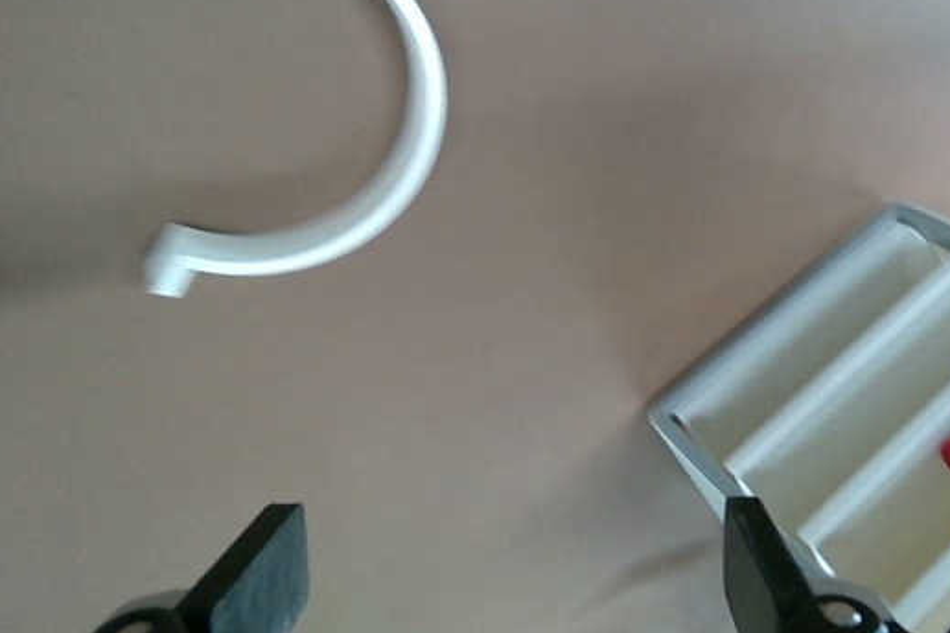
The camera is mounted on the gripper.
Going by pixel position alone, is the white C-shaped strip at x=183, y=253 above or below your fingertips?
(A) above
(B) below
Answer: (A) above
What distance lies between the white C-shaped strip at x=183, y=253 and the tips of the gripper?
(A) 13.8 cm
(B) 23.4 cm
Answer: (B) 23.4 cm
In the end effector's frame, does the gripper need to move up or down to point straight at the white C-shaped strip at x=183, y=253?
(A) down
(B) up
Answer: (B) up
